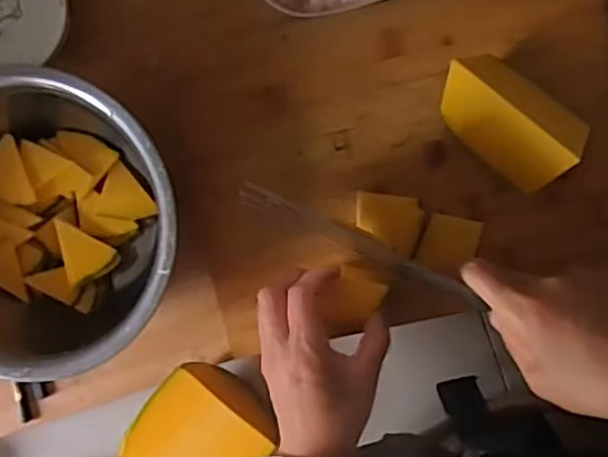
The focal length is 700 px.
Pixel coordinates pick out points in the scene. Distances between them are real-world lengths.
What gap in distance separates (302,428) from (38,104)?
324 millimetres

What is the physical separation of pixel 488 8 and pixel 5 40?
37.6 centimetres

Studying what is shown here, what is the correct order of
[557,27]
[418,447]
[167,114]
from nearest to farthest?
1. [418,447]
2. [557,27]
3. [167,114]

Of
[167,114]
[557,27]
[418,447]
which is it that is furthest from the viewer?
[167,114]

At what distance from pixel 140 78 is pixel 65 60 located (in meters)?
0.056

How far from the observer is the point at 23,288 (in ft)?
1.863

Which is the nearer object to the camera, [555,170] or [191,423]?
[555,170]

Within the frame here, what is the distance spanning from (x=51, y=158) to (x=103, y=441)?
23.4 cm

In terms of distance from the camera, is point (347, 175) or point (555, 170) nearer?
point (555, 170)

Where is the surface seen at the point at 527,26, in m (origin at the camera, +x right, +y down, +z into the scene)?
(0.163, -0.145, 0.500)

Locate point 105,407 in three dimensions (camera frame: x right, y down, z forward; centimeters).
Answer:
(-16.2, 14.9, 58.8)

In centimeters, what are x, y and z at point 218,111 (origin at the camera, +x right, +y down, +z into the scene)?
(-6.3, -8.8, 54.5)

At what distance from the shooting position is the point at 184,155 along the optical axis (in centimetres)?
54.7

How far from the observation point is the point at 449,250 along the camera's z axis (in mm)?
503

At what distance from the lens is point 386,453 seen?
1.527 ft

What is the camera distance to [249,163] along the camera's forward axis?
1.759ft

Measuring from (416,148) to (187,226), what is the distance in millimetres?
187

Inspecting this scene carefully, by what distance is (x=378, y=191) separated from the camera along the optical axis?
51.8 centimetres

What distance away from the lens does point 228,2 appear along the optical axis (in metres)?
0.545

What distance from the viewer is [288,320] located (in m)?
0.461

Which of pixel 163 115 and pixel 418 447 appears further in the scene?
pixel 163 115

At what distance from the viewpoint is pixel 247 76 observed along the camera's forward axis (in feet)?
1.780

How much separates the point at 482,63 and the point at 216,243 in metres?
0.236
